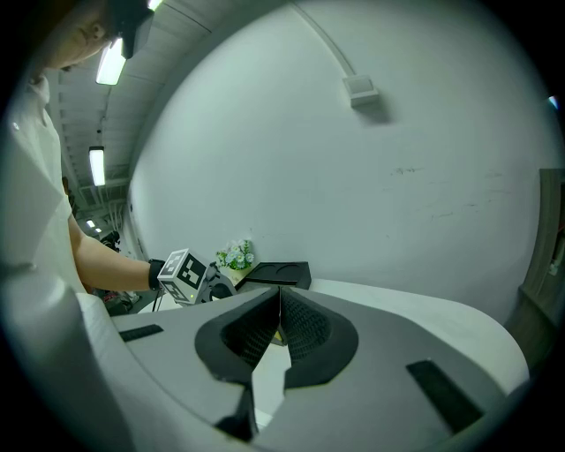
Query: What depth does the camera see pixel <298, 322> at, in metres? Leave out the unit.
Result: 0.078
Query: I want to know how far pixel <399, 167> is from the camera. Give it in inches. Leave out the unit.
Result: 11.3
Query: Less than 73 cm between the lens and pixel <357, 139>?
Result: yes
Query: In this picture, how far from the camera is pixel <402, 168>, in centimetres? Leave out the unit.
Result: 28.4
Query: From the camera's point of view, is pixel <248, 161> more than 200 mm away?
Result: yes
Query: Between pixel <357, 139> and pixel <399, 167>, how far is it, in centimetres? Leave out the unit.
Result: 14.3
